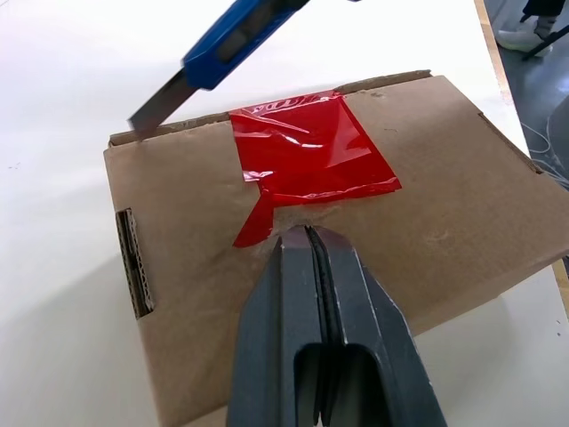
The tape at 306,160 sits 12.6 cm from the camera.
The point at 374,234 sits 11.4 cm from the camera.
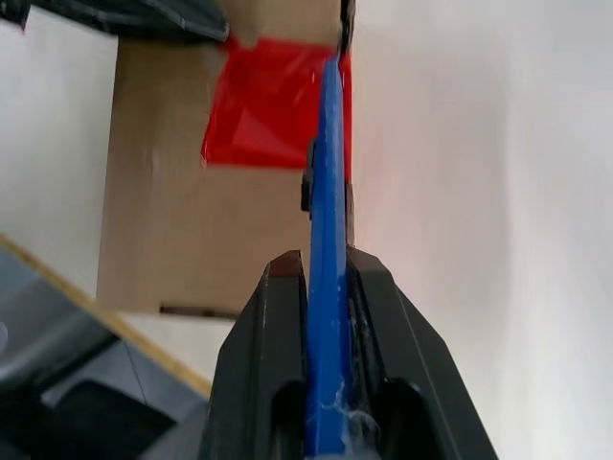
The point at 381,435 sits 6.0 cm from the camera.
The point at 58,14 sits 12.9 cm from the camera.
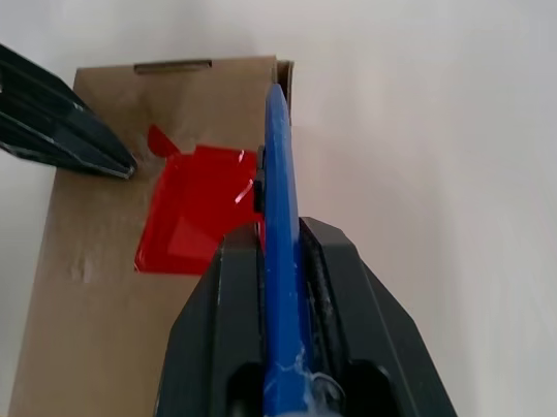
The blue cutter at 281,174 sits 9.3 cm from the camera.
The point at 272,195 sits 8.9 cm from the camera.
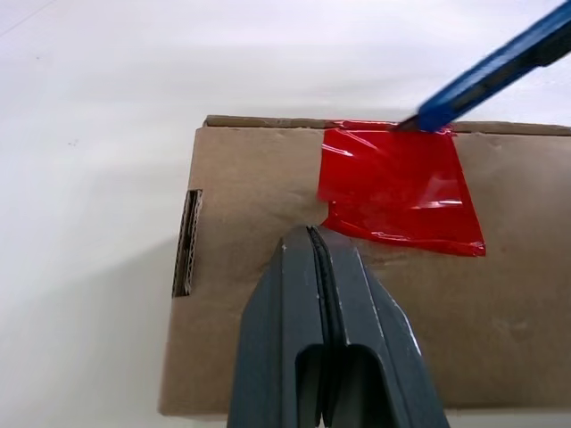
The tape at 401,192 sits 11.6 cm from the camera.
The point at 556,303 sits 9.8 cm from the camera.
